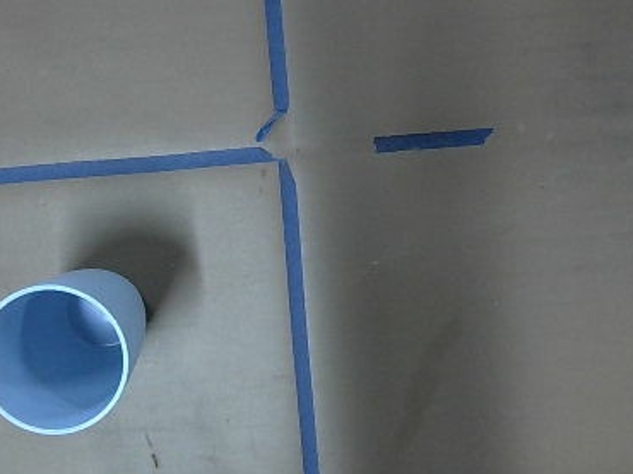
how far apart the spot at <286, 137> and the spot at <266, 98>
A) 1.1 in B) 0.5 in
A)
does the spot at <266, 98> exceed 9.6 in in distance from the camera
A) No B) Yes
B)
For this image, determine the depth of the spot at <558, 391>.
A) 20.5 in B) 35.4 in C) 61.2 in
A)
depth of the spot at <142, 41>
A) 127.9 in B) 19.0 in C) 67.7 in D) 35.8 in
B)
How far into the scene is the spot at <286, 137>, counting from the camera?
A) 19.4 in B) 8.8 in
A)
depth from camera for the spot at <69, 134>
A) 19.3 in B) 10.0 in
A)
From the camera's point of view, is the spot at <117, 35> more than 35 in away?
A) Yes B) No
B)
Give the 3D distance separating the spot at <142, 41> and the spot at <558, 391>.
A) 6.3 in B) 2.9 in C) 13.6 in
C)
